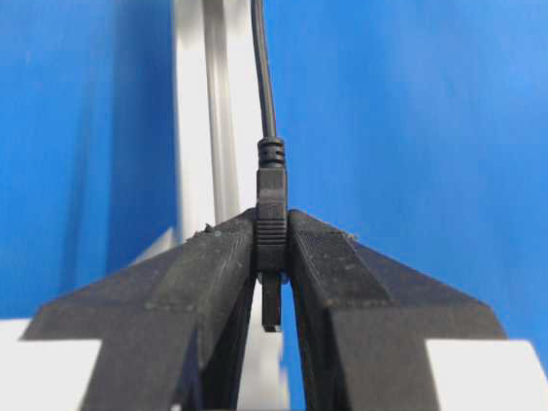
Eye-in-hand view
Point column 329, row 242 is less than 17cm from camera, true? Write 1 for yes and 0 for no. 1
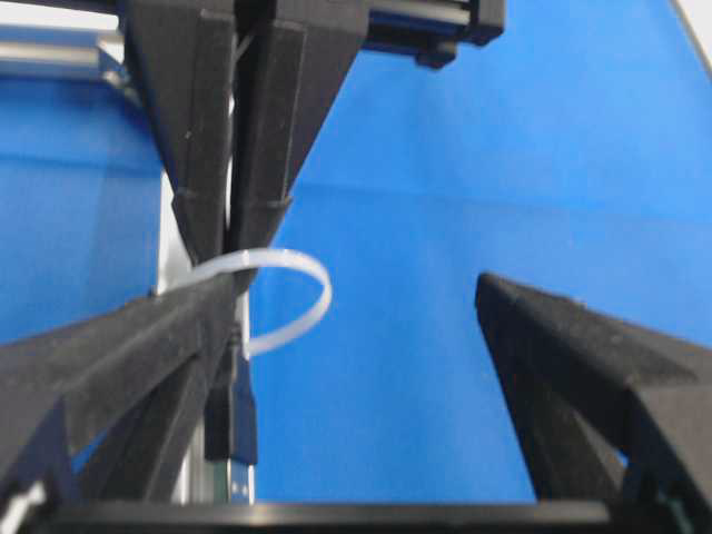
Point column 317, row 234 is less than 15cm from camera, true? Write 1 for yes and 0 for no. 0
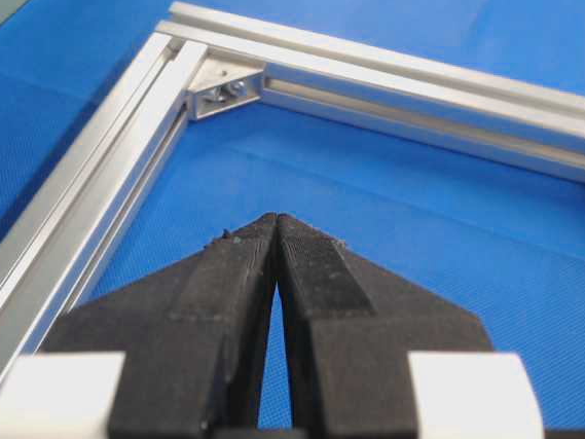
Point column 461, row 80 is less than 19cm from camera, true? Write 1 for yes and 0 for no. 0
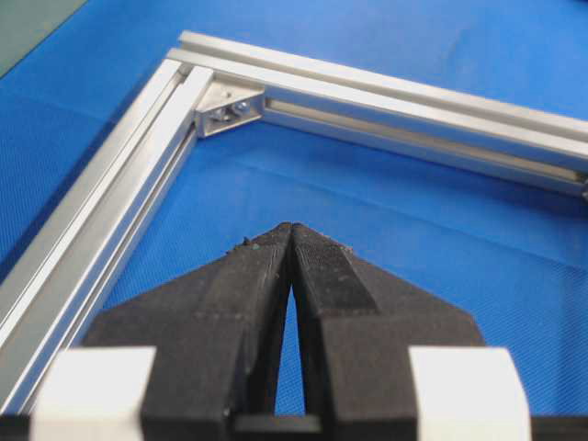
Point column 60, row 409 is less than 9cm from camera, true? Write 1 for yes and 0 for no. 1
